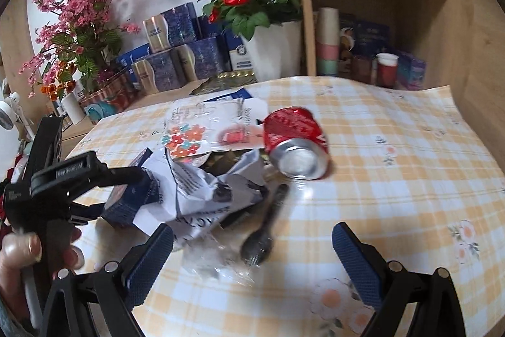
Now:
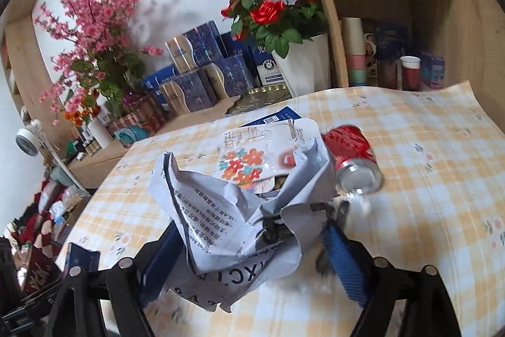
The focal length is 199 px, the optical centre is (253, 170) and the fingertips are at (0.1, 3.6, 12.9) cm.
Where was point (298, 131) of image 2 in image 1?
[245, 110]
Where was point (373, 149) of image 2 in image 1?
[328, 136]
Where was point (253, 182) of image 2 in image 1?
[189, 157]
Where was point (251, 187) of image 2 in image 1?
[187, 162]
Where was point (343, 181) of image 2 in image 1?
[280, 162]
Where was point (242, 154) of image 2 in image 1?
[185, 130]
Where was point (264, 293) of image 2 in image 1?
[183, 275]
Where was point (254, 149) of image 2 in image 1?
[197, 125]
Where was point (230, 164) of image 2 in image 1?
[171, 139]
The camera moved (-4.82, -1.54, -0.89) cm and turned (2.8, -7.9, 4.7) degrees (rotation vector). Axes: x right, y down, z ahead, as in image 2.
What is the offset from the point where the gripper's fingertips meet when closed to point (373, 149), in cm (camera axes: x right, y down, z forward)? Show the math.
Same point in image 1: (328, 136)
Lens distortion: too large to triangulate
Depth by eye ≈ 29.0 cm
Right of the camera ≈ 20.2 cm
Down from the camera ≈ -3.5 cm
Offset = (right, down, depth) − fingertips = (20.2, -3.5, 29.0) − (0.1, 3.6, 12.9) = (20.1, -7.1, 16.1) cm
Would the fingertips close on that exact spot? no
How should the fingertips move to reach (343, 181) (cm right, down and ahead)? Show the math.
Same point in image 1: (280, 162)
Lens distortion: too large to triangulate
Depth by eye ≈ 22.1 cm
Right of the camera ≈ 10.8 cm
Down from the camera ≈ 1.3 cm
Offset = (right, down, depth) − fingertips = (10.8, 1.3, 22.1) − (0.1, 3.6, 12.9) = (10.7, -2.3, 9.2) cm
Would the fingertips close on that exact spot? no
